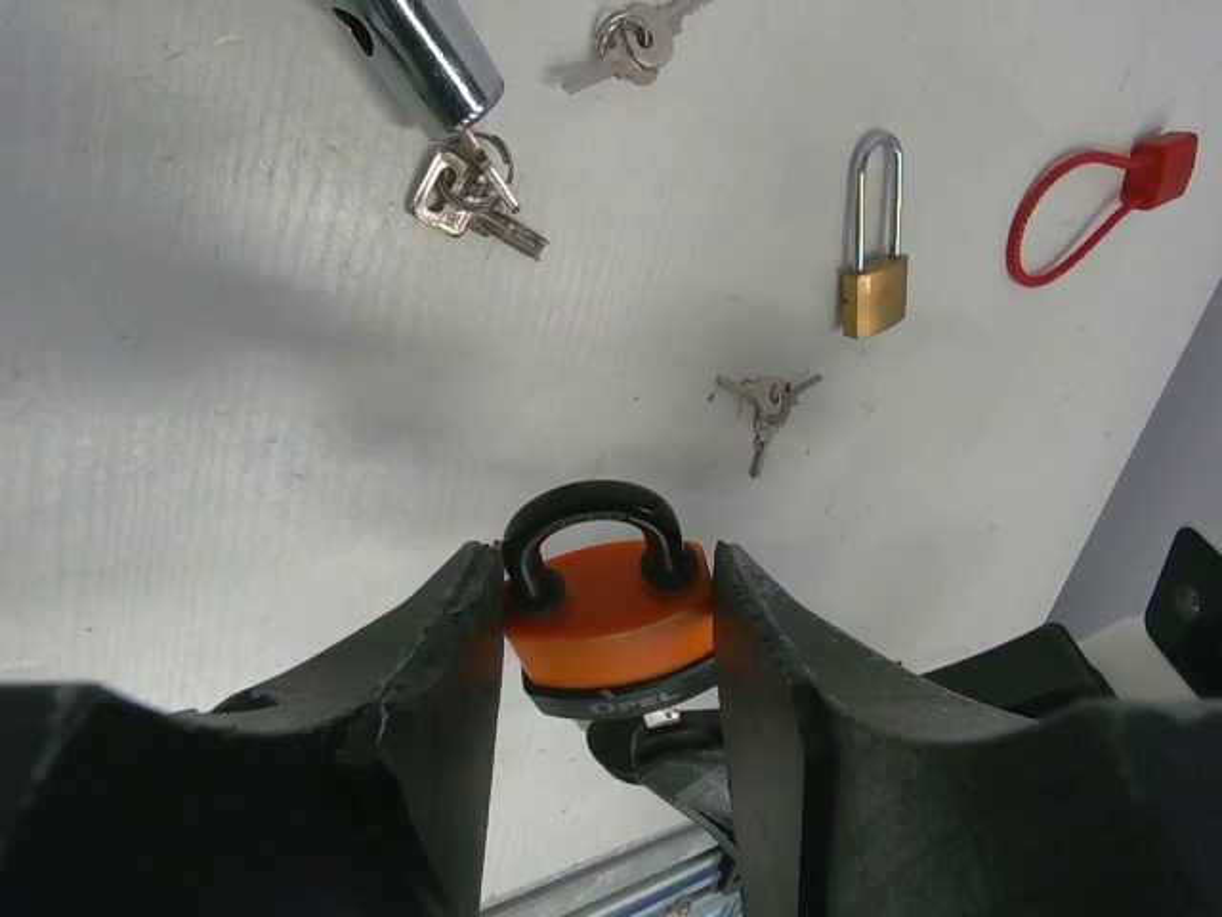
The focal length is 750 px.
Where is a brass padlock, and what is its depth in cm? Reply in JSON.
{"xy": [871, 285], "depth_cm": 28.4}
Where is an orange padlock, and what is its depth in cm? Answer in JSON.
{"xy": [608, 621], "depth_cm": 14.1}
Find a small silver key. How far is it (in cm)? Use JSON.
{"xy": [770, 392], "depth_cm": 28.7}
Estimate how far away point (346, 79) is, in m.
0.161
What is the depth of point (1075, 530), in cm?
59.3
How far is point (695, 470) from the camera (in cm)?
28.4
